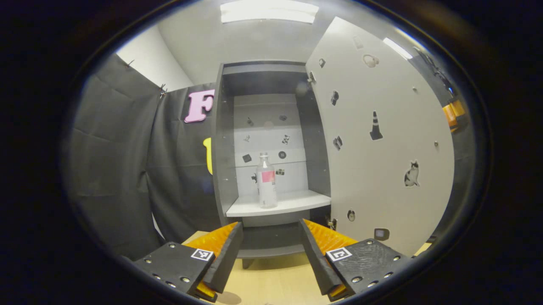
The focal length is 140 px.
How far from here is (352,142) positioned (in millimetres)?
281

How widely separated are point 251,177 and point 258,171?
0.844 feet

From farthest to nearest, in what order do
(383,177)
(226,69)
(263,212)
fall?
(226,69), (263,212), (383,177)

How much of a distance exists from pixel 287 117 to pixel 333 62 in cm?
49.7

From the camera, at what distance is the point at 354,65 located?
19.7 cm

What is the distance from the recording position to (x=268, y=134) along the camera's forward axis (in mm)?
733

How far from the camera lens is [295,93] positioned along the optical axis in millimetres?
768

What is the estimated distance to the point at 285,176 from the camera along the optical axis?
2.275ft

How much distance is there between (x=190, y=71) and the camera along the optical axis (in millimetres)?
1968

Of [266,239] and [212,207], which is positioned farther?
[212,207]

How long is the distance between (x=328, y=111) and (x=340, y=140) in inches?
4.73

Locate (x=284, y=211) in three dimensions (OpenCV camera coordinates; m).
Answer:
(0.047, 0.213, 0.401)

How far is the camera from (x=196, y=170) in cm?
82.5

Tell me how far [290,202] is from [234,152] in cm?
41.3

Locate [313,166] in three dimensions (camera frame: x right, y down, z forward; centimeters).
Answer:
(20.1, 6.6, 60.8)

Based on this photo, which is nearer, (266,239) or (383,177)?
(383,177)

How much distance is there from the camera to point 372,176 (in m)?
0.217

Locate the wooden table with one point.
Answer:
(275,279)
